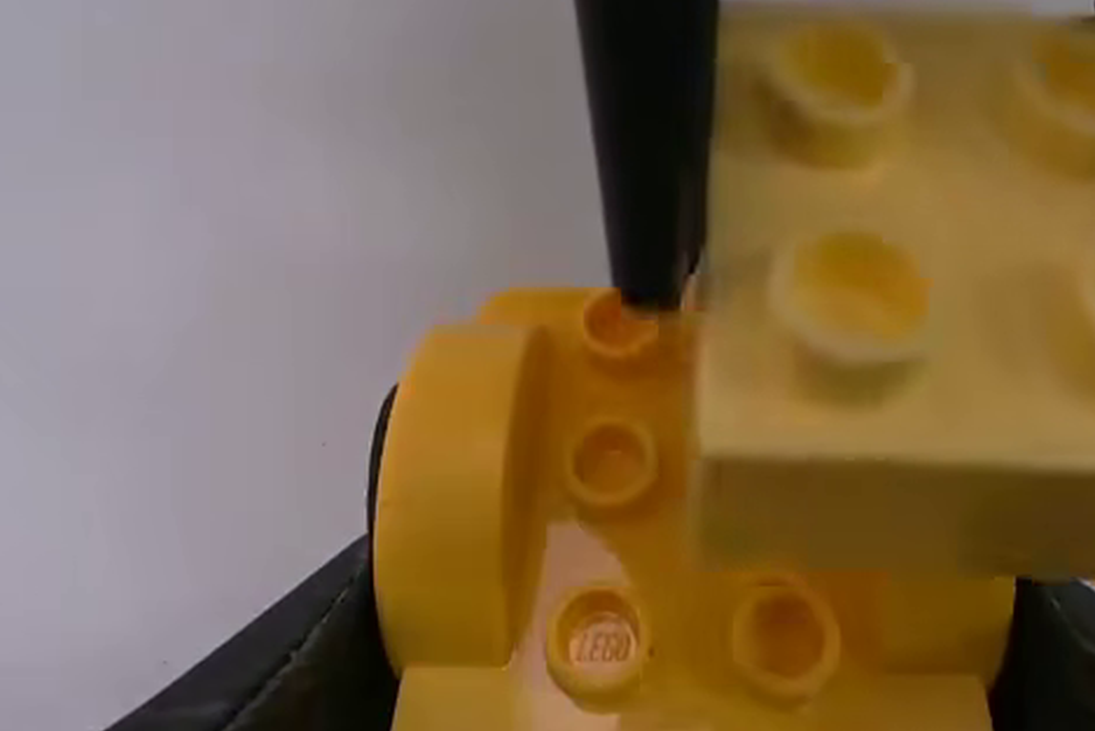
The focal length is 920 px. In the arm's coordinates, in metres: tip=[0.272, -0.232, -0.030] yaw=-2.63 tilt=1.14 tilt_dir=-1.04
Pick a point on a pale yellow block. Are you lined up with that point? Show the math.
Pale yellow block: at (1014, 447)
Going straight down, the gripper lands at: (683, 589)
Error right in the image ≈ 0.020 m
Error up in the image ≈ -0.010 m (measured parallel to the ground, though from here the point appears above the landing spot)
Image right, in the arm's axes = (cos(yaw), sin(yaw)) = (cos(-2.63), sin(-2.63)) = (-0.872, -0.490)
Image up, in the arm's axes = (-sin(yaw), cos(yaw)) = (0.490, -0.872)
Move = error right · image right + error up · image up = 0.020 · (-0.872, -0.490) + (-0.010) · (0.490, -0.872) = (-0.022, -0.001) m
Target = tip + move = (0.272, -0.232) + (-0.022, -0.001) = (0.250, -0.233) m
Length of the move = √((-0.022)² + (-0.001)²) = 0.022 m
Lined up (within 0.02 m)? 0.022 ≥ 0.02, so no
